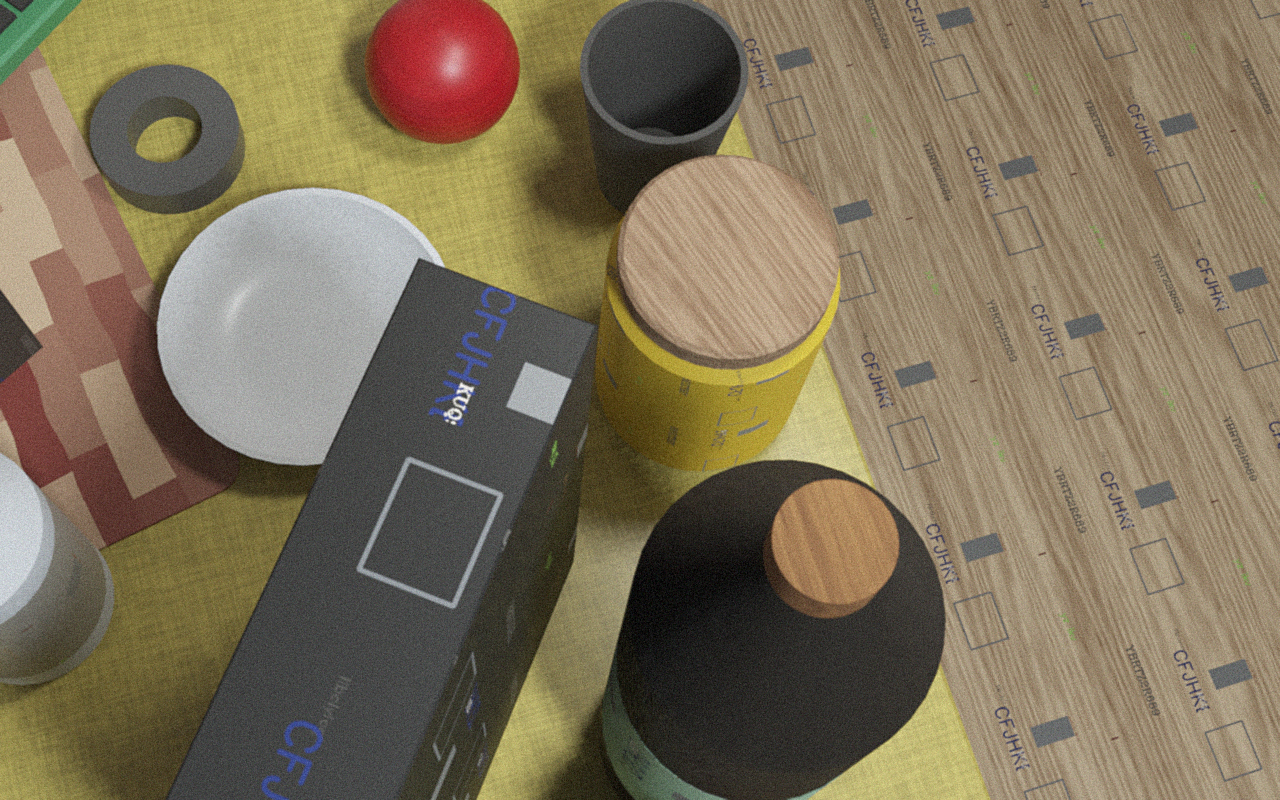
depth order the cup located at (658, 90) vs the jar located at (714, 310) - farther:
The cup
sensor-to-bowl located at (284, 317) distance:
74 cm
depth of pixel (713, 0):
190 cm
pixel (493, 638) range from camera:
51 cm
